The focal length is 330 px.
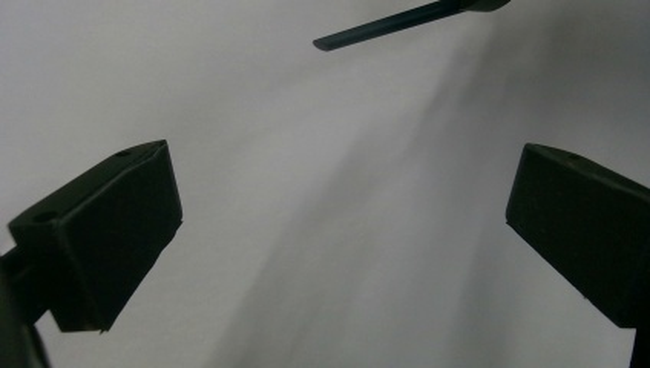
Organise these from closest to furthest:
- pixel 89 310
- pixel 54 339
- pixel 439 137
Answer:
pixel 89 310 < pixel 54 339 < pixel 439 137

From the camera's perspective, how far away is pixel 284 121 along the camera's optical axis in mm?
188

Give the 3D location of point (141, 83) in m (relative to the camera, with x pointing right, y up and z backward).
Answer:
(-0.107, 0.059, -0.195)

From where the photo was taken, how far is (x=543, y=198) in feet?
0.259

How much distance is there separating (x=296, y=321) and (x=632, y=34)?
11.44 inches

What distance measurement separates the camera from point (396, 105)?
0.641ft

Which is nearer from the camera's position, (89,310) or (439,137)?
(89,310)

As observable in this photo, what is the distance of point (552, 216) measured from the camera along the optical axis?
0.077m

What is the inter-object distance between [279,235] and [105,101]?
0.129 metres

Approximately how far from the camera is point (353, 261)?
0.519 ft

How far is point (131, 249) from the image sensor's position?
71 millimetres

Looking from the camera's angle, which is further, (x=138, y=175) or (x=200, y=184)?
(x=200, y=184)

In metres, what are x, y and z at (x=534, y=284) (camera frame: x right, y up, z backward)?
(0.100, -0.048, -0.156)

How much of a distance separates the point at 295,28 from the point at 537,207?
188mm

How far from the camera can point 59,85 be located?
192 millimetres

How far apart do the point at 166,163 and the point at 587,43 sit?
0.902ft

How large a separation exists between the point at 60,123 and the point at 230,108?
0.093 meters

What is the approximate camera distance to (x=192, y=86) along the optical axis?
0.641 ft

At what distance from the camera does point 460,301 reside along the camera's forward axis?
15.2 cm

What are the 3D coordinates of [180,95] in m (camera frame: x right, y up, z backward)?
(-0.084, 0.051, -0.193)

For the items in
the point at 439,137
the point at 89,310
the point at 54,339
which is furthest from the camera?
the point at 439,137

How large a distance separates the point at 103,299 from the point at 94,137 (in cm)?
15.0

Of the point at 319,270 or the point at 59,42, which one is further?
the point at 59,42
